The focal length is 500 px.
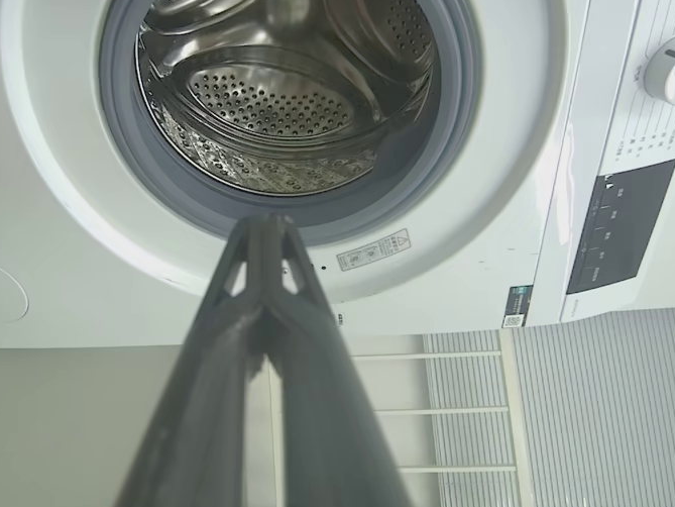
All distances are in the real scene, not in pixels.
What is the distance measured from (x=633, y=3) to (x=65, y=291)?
0.629m

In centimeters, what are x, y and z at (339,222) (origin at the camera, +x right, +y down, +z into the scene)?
(0.0, -3.4, 53.4)

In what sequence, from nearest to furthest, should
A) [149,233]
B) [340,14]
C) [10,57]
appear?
[10,57], [149,233], [340,14]

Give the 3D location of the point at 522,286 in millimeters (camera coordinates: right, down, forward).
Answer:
(199, 34, 580)

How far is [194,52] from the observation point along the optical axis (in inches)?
29.92

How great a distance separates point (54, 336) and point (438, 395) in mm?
1586

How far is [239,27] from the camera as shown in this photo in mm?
748

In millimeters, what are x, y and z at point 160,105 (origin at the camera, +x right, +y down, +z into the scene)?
(-185, -155, 493)

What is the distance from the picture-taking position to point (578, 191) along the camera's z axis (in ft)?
1.658

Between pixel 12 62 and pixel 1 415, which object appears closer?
pixel 12 62

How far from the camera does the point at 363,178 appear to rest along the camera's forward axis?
53.3cm

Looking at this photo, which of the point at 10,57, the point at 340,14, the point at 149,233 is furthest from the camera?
the point at 340,14

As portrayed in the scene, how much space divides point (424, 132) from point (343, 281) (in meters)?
0.192

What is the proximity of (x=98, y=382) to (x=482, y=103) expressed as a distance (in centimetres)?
92.5

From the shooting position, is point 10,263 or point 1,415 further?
point 1,415

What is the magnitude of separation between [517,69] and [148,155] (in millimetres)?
349

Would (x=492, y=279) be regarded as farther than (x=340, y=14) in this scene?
No

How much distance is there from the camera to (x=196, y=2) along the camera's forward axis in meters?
0.715

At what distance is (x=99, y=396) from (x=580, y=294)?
89.7 cm

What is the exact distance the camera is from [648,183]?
517mm

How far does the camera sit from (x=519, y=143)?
47.8 centimetres

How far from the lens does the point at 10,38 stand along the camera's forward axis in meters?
0.379

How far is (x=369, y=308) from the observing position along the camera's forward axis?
0.590 metres
